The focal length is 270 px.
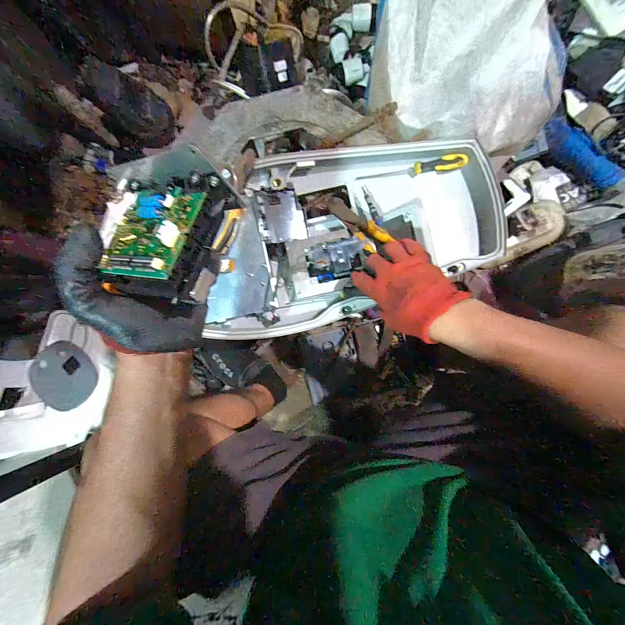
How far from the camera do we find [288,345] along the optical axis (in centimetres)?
82.1

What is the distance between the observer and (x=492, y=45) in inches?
17.55

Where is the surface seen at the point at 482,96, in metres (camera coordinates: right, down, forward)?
(0.305, -0.388, 0.478)

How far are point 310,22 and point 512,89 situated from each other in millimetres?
785

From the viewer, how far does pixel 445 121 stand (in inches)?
19.99

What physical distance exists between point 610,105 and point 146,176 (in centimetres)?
106.5

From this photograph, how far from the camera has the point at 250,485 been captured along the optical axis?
363mm

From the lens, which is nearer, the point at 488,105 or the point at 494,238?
the point at 494,238

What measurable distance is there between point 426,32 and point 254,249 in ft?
1.624

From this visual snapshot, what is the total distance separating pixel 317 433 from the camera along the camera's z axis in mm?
775

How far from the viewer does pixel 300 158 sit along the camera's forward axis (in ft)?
1.412

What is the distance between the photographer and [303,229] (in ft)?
1.469

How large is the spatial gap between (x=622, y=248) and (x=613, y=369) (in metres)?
0.639

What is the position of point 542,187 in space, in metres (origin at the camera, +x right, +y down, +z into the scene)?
(0.639, -0.346, 0.740)

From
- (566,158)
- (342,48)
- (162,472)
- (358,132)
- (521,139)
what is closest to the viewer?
(162,472)

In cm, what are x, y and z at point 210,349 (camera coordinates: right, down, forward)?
(-26.4, 9.6, 68.9)

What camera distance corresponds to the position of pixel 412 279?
1.076 ft

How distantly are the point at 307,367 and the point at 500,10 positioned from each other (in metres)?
0.825

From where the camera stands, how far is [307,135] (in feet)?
1.611

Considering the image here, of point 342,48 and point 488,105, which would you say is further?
point 342,48

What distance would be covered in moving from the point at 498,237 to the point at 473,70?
31.1 centimetres

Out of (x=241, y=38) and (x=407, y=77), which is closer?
(x=407, y=77)

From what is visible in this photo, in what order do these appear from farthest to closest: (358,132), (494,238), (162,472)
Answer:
(358,132) > (494,238) > (162,472)
